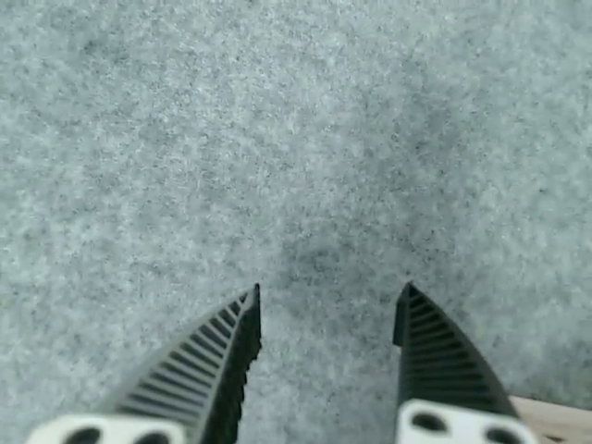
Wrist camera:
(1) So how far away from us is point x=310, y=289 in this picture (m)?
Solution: Close to 0.177 meters.
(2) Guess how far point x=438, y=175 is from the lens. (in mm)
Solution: Roughly 190 millimeters from the viewpoint.
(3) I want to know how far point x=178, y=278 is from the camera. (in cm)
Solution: The depth is 16.7 centimeters.
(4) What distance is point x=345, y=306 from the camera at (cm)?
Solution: Approximately 17.9 centimeters.
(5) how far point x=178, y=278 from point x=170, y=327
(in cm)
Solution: It's about 1.9 centimeters.
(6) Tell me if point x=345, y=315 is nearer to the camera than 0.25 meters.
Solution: yes
